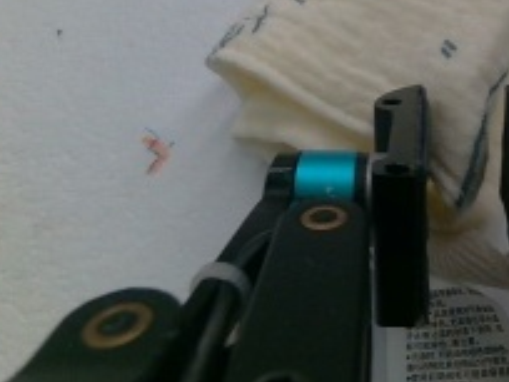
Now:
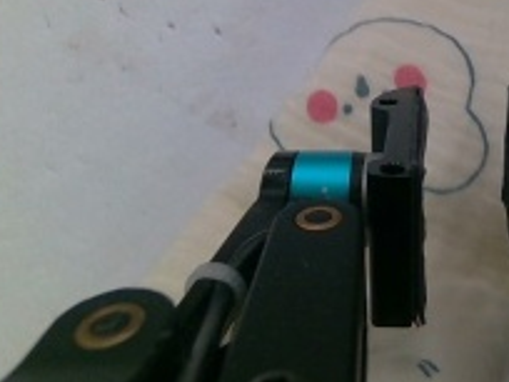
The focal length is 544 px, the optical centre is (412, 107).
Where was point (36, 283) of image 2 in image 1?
[188, 24]
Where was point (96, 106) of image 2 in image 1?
out of view
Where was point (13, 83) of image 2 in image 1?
out of view
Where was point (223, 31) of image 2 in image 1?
out of view
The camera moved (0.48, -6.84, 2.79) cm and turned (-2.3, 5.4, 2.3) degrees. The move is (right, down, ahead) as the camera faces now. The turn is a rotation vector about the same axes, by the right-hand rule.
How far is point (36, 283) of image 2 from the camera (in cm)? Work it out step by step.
Match in image 1: (188, 24)
Lens distortion: small
Without the rotation = (188, 24) rotated by (2.3, -5.4, -2.3) degrees = (120, 8)
Disparity in y = 8 − 283 = -275 px
Pixels from centre = 8 − 107 = -99 px
Depth = (focal length × move down − pixels from centre × move ahead) / disparity = (544 × (-6.84) − (-99) × 2.79) / (-275) = (-3720.96 − (-276.21)) / (-275) = -3444.75 / (-275) = 12.5 cm
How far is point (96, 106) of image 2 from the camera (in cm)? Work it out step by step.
Match in image 1: out of view, so can't triangulate
Estimated depth ≈ 14.9 cm
